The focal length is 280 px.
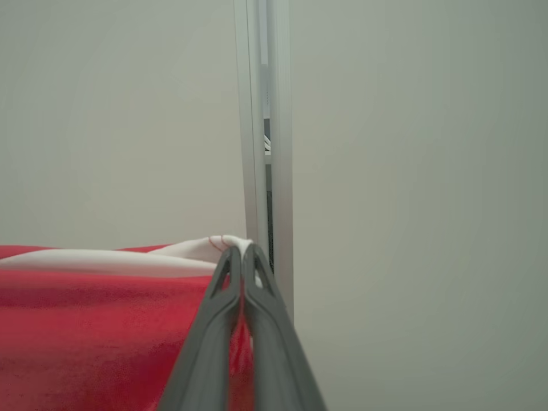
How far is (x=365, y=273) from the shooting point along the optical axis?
0.454 metres

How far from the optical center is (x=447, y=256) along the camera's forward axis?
1.426 ft

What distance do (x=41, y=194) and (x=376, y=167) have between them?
60.0 cm

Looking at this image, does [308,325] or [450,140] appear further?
[308,325]

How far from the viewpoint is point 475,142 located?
0.413m

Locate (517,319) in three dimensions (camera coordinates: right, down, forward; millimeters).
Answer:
(355, 167, 430)

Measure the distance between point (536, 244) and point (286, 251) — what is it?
34.6 centimetres

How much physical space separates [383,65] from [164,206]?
0.394 metres

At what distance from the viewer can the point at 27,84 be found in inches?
18.67

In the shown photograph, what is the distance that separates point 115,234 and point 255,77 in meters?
0.365

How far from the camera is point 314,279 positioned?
468mm

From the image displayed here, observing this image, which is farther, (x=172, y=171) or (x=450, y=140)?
(x=172, y=171)

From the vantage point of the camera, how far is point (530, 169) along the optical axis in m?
0.409

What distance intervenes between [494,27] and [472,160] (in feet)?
0.545

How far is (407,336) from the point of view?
455mm

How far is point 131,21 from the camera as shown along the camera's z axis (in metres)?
0.442

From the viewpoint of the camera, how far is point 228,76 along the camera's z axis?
44.1cm

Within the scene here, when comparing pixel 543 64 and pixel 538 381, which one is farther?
pixel 538 381

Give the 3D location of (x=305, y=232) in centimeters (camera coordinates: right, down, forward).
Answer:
(4.9, 4.4, 46.2)

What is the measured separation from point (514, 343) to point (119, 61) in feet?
2.483

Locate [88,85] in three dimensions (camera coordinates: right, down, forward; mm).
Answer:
(-319, -209, 464)
